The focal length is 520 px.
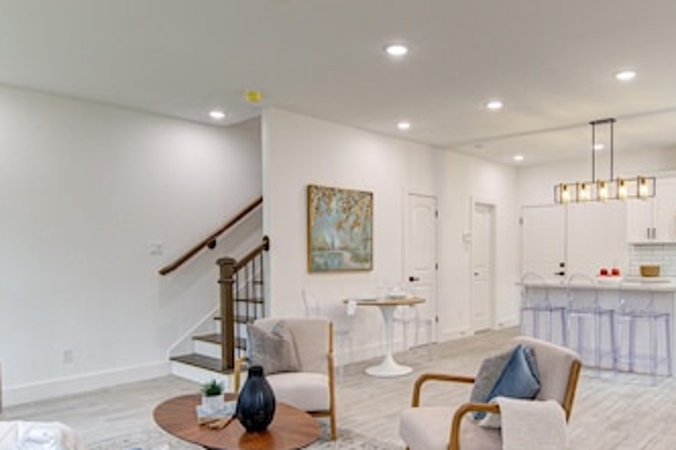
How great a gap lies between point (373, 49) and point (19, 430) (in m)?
3.16

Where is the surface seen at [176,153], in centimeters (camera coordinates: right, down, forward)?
(-171, -77, 610)

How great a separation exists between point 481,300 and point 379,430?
4.72 metres

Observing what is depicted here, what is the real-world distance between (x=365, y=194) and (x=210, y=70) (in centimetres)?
244

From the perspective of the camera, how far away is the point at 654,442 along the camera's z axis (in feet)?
10.4

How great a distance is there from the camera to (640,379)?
470 cm

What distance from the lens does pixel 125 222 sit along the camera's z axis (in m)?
5.69

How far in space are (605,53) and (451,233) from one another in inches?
158

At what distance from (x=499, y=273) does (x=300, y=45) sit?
570 centimetres

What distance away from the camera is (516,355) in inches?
99.6

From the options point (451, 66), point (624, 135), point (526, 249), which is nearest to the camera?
point (451, 66)

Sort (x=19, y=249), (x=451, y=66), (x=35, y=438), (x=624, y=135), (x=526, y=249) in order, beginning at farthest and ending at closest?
(x=526, y=249)
(x=624, y=135)
(x=19, y=249)
(x=451, y=66)
(x=35, y=438)

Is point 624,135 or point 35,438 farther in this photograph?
point 624,135

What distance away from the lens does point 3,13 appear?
3.58 metres

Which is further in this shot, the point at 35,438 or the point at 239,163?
the point at 239,163

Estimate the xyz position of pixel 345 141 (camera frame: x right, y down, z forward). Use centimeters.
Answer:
(15, -96, 618)

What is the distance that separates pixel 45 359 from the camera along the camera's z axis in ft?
16.8

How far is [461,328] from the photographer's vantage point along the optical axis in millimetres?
7477

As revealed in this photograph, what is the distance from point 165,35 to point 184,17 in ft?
1.20

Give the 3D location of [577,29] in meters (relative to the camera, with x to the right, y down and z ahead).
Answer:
(1.62, -1.30, 3.33)

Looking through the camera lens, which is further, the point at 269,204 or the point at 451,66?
the point at 269,204

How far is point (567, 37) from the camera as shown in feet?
11.4

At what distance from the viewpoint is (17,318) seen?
16.4ft
